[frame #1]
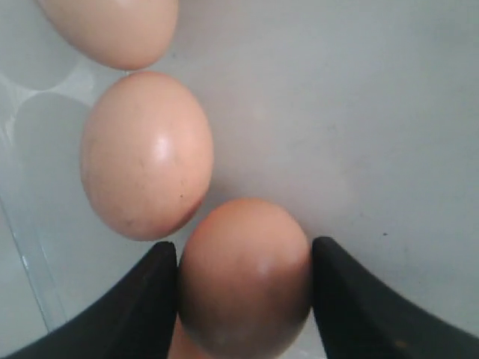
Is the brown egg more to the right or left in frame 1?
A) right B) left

B

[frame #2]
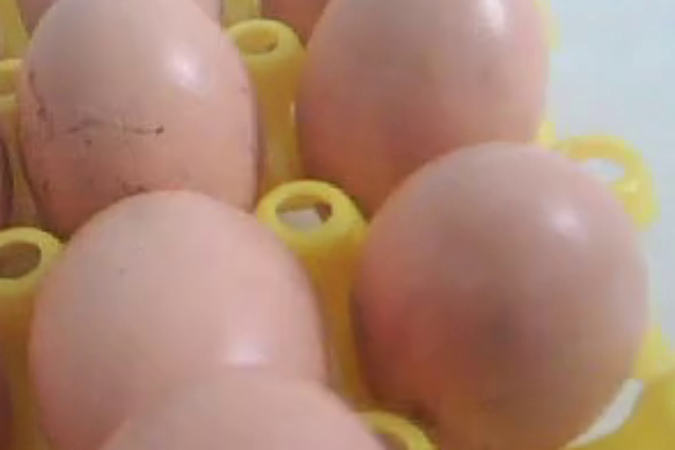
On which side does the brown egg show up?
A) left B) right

B

